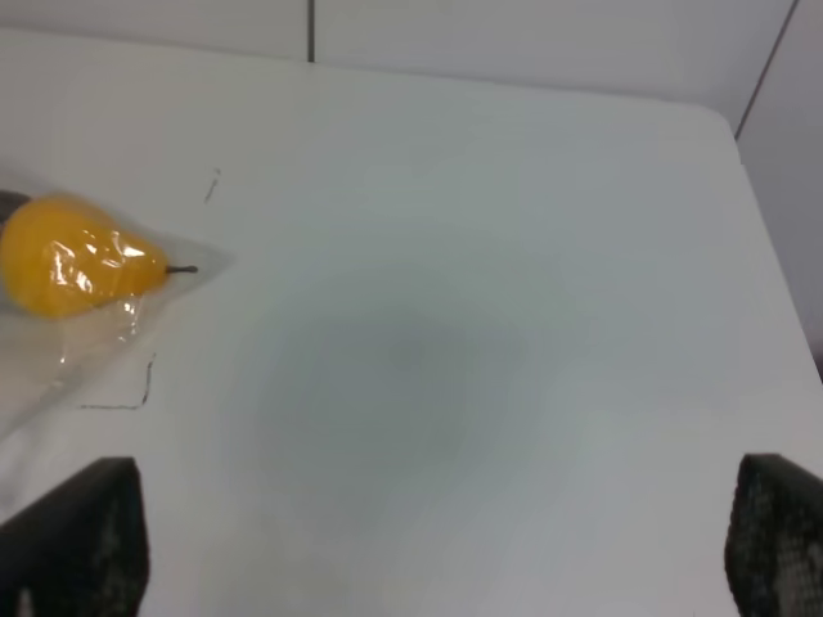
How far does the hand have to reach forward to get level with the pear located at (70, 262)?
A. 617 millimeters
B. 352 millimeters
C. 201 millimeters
B.
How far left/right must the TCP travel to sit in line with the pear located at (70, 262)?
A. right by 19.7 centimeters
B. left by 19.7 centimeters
B.
